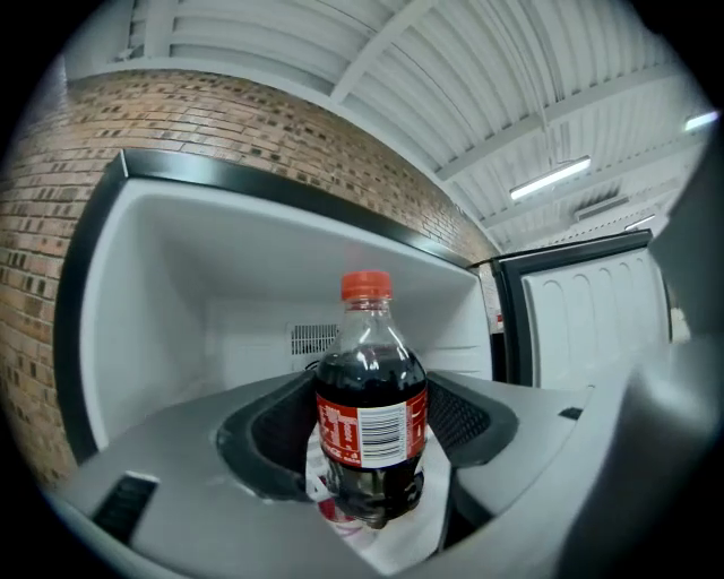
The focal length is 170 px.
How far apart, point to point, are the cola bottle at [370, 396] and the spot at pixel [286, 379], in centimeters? Just about 5.1 centimeters.
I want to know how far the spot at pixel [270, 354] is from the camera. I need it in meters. About 0.234 meters from the camera.
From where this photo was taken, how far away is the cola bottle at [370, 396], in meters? Estimated at 0.081 meters.
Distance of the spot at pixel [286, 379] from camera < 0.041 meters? No
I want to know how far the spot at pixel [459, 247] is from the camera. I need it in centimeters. Somewhere near 155.2 centimeters.
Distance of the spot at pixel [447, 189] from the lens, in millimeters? Roughly 1773 millimeters.
